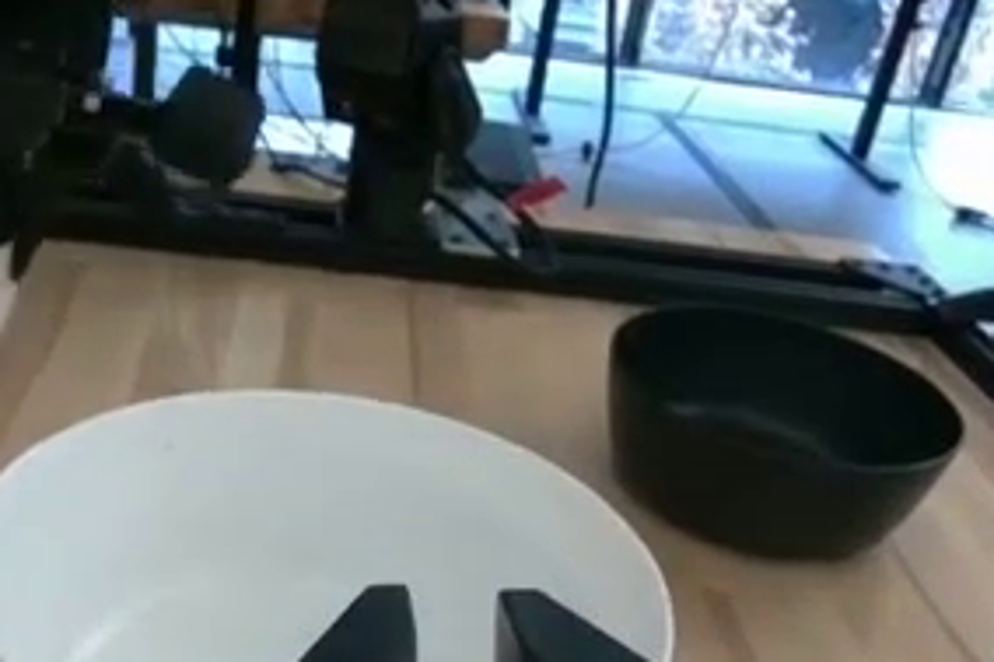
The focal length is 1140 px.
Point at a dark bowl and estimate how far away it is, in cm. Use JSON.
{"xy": [848, 432], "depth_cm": 56.4}
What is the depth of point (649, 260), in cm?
75.8
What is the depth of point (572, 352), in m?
0.65
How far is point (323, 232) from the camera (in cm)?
71.0
